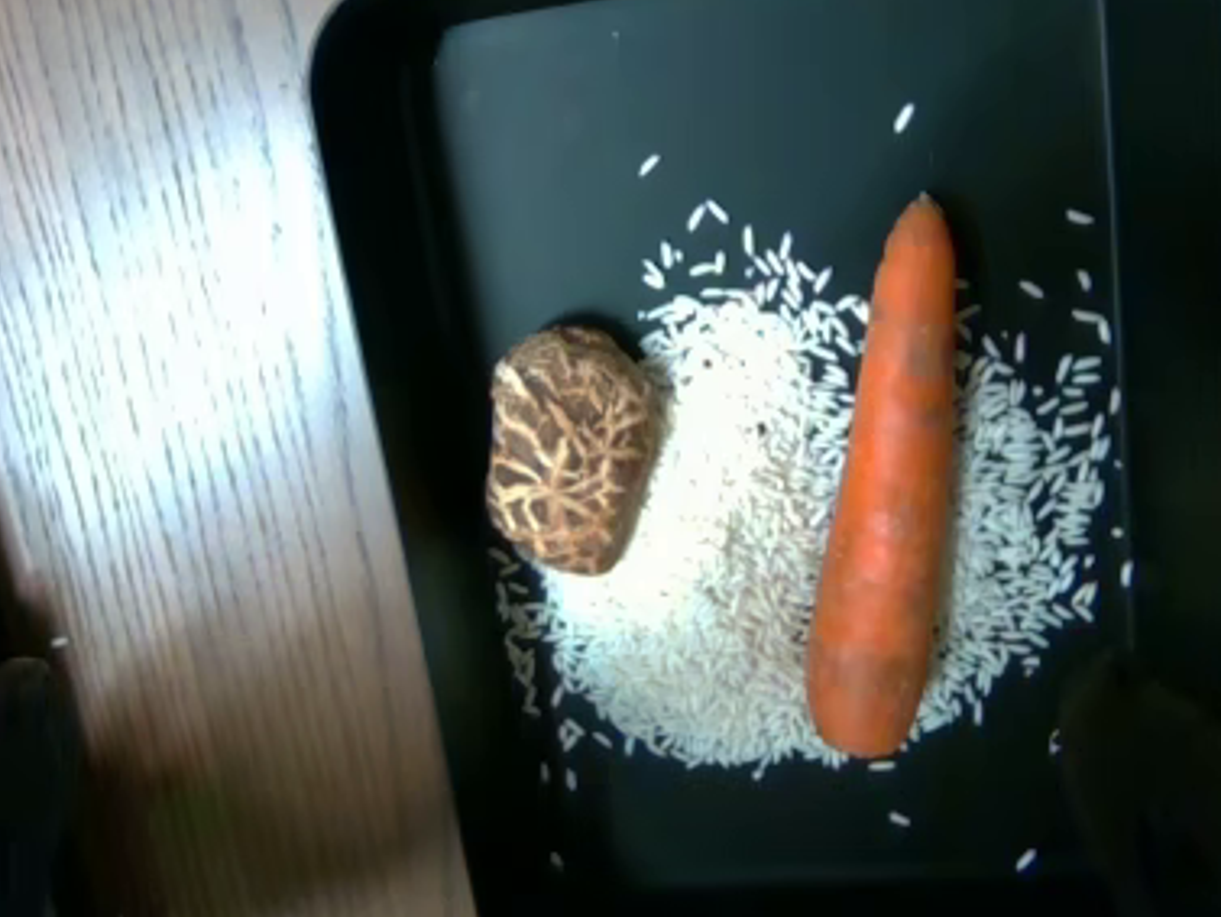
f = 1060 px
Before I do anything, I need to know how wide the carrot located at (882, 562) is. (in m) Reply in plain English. The carrot located at (882, 562) measures 0.025 meters across.
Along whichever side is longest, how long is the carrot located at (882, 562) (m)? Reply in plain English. The physical length of the carrot located at (882, 562) comes to roughly 0.133 meters.
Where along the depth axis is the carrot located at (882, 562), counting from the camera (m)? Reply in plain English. The camera sees the carrot located at (882, 562) at a depth of 0.248 meters.
